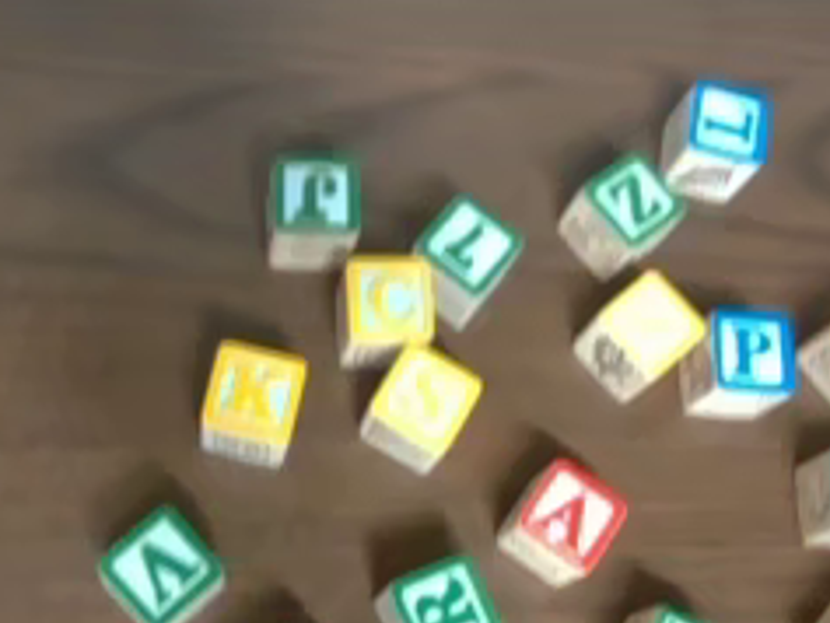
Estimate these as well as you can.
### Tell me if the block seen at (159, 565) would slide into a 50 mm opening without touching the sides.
yes

